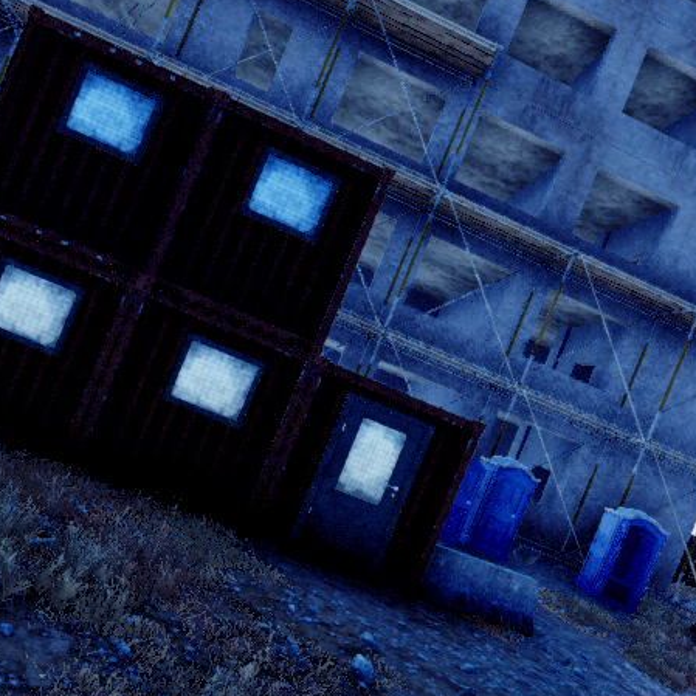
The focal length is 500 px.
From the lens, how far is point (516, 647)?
6.57 meters

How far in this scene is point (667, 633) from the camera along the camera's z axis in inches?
428

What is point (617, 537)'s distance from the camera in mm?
12057

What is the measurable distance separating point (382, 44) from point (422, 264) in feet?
24.1

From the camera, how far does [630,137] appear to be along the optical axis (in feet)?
54.1

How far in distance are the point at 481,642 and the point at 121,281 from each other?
6509mm

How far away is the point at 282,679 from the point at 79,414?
13.5 feet

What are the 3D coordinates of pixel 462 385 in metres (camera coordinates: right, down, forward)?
(3.41, 1.20, 15.27)

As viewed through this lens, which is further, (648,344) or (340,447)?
(648,344)

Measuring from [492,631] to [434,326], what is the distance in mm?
9640

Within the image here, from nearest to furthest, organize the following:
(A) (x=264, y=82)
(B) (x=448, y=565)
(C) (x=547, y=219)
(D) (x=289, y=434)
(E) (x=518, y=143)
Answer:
(D) (x=289, y=434)
(B) (x=448, y=565)
(C) (x=547, y=219)
(E) (x=518, y=143)
(A) (x=264, y=82)

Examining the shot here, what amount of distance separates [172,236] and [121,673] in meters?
4.95

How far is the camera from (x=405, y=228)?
1520cm

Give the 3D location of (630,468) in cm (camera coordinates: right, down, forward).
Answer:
(879, 388, 1602)

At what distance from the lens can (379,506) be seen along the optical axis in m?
6.63

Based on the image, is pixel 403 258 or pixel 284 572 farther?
pixel 403 258

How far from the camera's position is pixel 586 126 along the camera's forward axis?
53.4ft

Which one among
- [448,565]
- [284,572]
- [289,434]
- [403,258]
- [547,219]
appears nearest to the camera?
[284,572]

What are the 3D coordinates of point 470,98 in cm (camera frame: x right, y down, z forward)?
(348, -717, 1544)

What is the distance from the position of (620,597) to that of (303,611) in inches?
452

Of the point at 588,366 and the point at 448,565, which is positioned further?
the point at 588,366

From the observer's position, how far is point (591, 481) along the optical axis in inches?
611

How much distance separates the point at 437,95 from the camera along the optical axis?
15.8m
